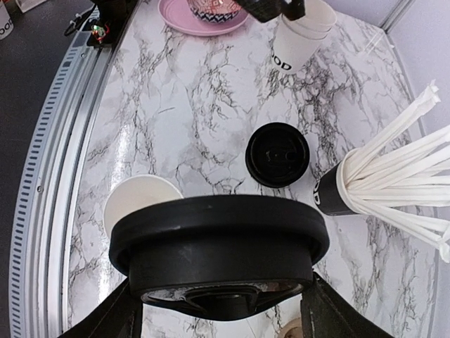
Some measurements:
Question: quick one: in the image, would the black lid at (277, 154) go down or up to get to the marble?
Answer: up

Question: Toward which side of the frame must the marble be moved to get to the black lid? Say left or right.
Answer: right

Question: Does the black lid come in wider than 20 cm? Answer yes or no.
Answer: No

